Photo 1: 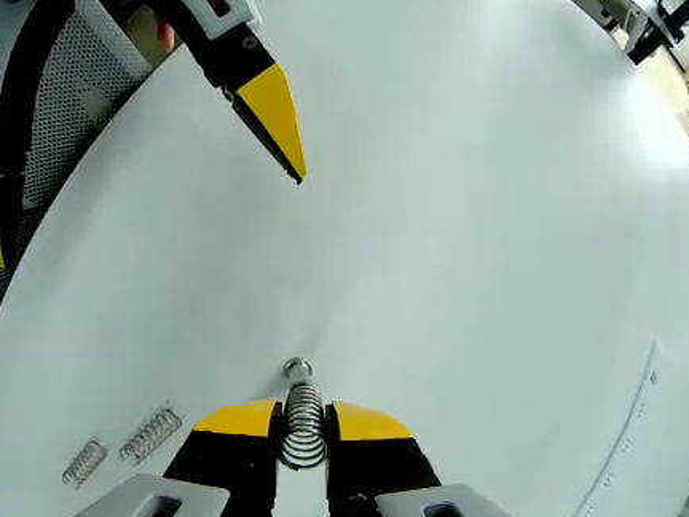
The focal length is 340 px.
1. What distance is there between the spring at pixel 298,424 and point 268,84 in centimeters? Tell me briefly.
About 11.9 cm.
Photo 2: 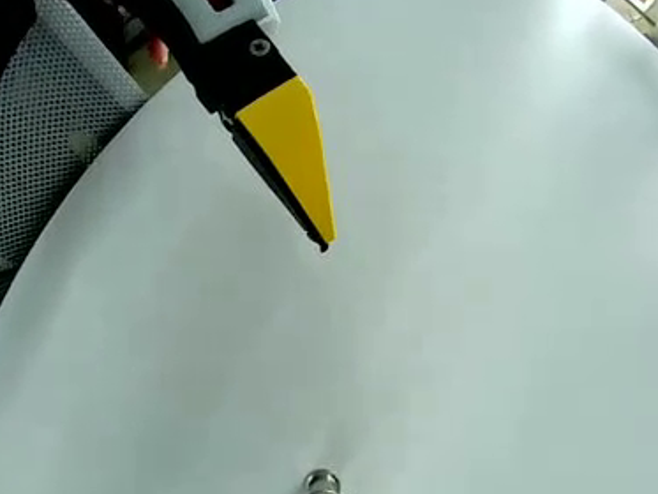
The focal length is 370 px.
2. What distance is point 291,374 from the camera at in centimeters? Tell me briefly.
Somewhere near 16.2 cm.
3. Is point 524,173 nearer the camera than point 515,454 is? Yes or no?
no
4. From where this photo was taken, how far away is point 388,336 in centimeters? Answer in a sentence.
It's roughly 17.0 cm from the lens.
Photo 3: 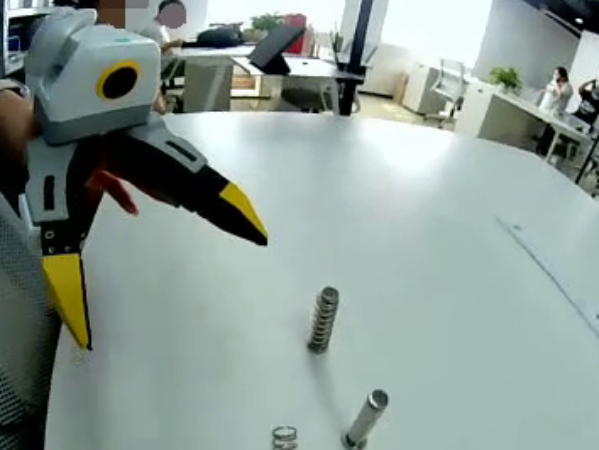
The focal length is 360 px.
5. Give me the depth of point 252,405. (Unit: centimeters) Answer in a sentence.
It's roughly 21.7 cm from the lens.
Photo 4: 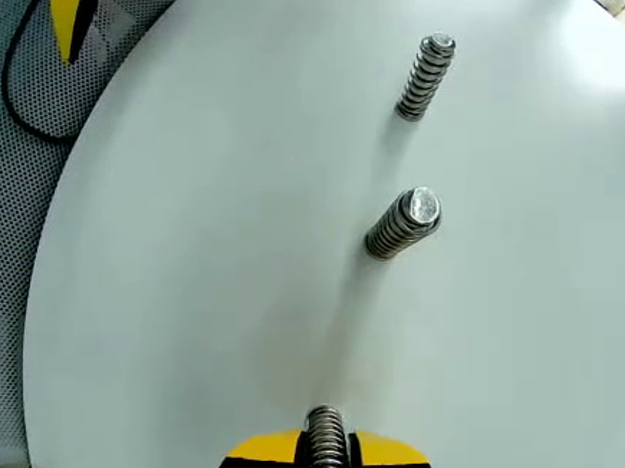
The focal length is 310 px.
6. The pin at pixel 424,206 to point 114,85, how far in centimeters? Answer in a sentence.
They're about 22.3 cm apart.
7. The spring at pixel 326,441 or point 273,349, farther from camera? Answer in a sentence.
Point 273,349 is deeper.
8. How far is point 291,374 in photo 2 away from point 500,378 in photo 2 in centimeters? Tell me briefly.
About 10.4 cm apart.
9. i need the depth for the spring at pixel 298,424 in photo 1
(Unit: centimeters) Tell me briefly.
Roughly 9.7 cm.
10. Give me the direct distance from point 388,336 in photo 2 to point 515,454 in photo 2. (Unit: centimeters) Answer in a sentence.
It's about 9.3 cm.
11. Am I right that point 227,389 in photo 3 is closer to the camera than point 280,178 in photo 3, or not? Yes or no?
yes
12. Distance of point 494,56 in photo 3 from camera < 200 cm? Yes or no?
no
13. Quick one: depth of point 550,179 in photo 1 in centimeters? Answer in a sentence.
It's roughly 25.4 cm from the lens.
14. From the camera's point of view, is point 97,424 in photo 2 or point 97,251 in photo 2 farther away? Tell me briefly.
Looks like point 97,251 in photo 2.
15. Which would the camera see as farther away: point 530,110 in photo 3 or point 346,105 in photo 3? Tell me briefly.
Point 530,110 in photo 3.
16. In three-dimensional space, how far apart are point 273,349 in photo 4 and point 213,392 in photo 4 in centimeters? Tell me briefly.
Estimated: 3.8 cm.
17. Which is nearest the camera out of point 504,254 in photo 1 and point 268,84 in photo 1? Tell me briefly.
Point 268,84 in photo 1.
